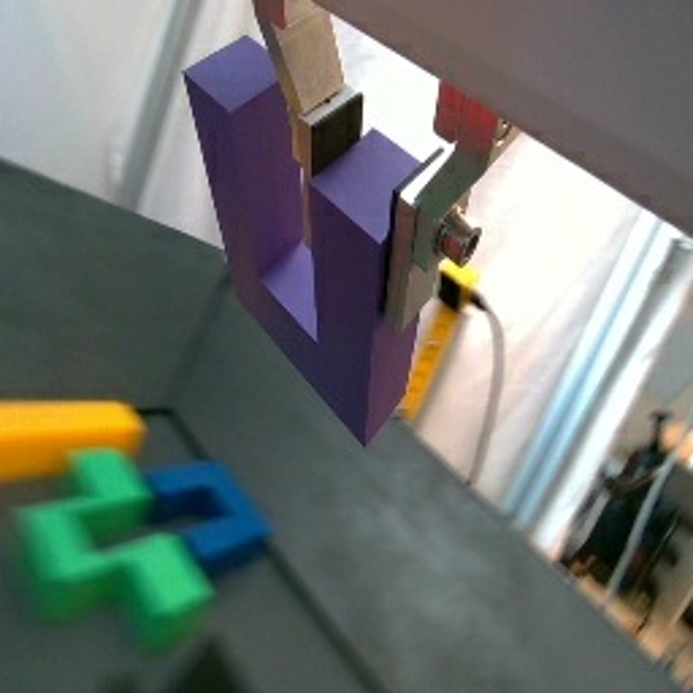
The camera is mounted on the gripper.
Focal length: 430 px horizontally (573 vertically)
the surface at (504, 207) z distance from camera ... 58 cm
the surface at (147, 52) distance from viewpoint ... 98 cm
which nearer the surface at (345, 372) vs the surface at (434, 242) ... the surface at (434, 242)
